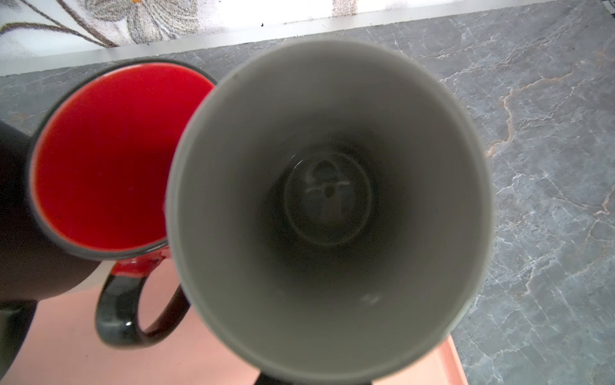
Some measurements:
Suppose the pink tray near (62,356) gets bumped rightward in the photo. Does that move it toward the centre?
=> Yes.
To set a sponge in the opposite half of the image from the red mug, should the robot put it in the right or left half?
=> Right.
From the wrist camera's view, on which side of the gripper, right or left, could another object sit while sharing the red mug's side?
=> Left.
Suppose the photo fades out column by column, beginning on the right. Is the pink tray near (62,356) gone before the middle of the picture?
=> No.
